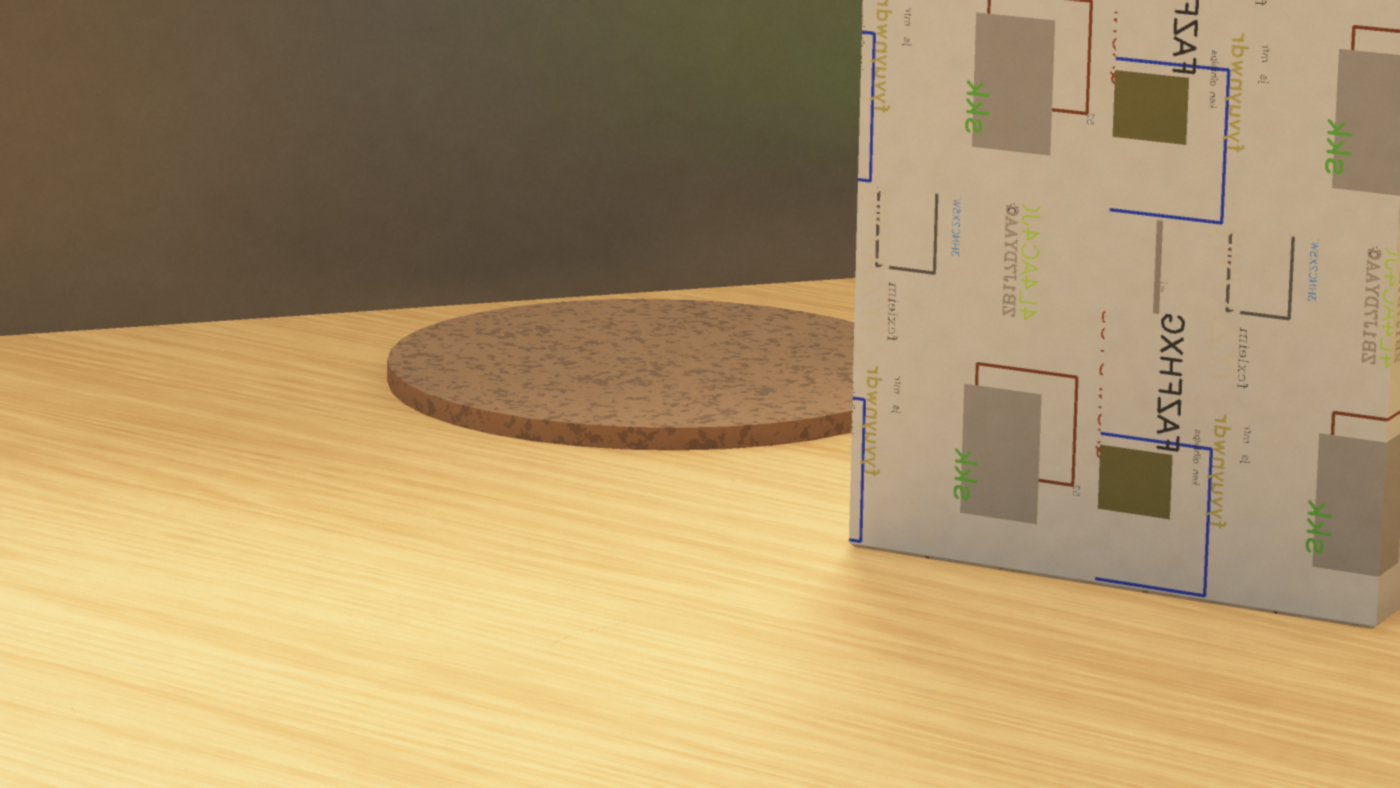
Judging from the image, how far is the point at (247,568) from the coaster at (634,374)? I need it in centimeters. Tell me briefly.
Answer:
About 12.6 cm, straight-line.
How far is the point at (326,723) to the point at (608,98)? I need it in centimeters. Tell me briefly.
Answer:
About 27.1 cm apart.
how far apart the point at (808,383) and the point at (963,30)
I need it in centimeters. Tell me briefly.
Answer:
roughly 12.8 cm
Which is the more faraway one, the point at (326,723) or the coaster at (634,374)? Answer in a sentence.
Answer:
The coaster at (634,374) is farther.
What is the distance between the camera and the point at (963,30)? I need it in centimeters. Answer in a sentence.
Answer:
The depth is 70.0 cm.
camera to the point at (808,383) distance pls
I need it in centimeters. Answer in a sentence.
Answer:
The depth is 81.5 cm.
